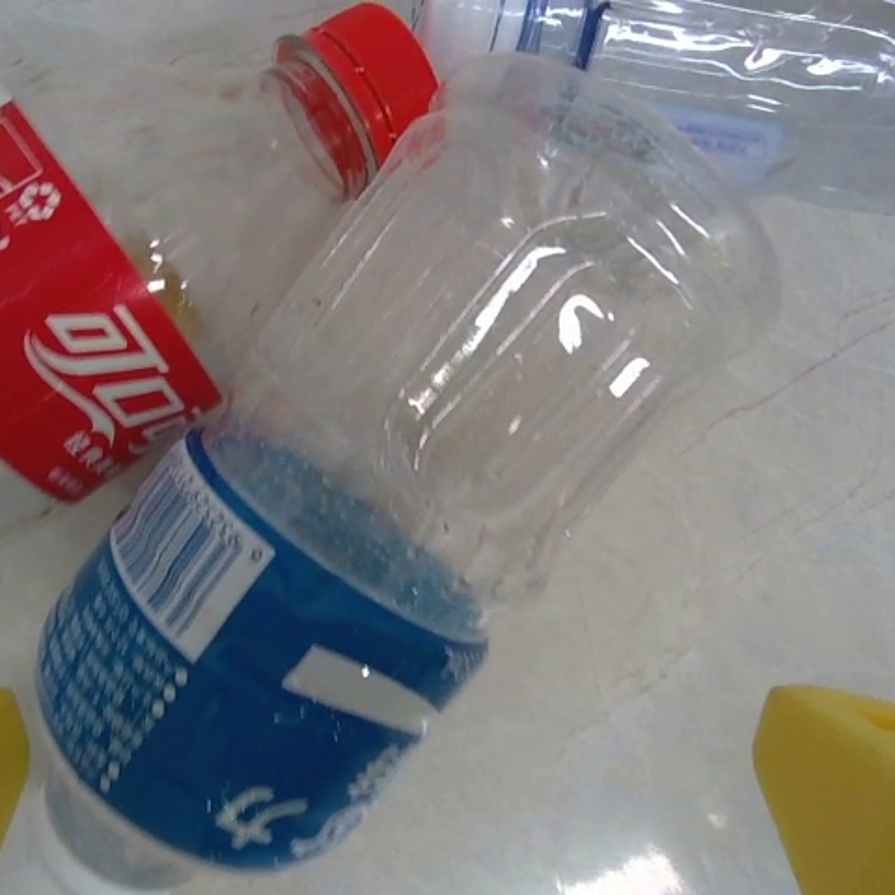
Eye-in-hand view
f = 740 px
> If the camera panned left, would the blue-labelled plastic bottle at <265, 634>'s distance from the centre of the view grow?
no
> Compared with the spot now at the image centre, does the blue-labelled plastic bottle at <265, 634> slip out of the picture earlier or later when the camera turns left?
later
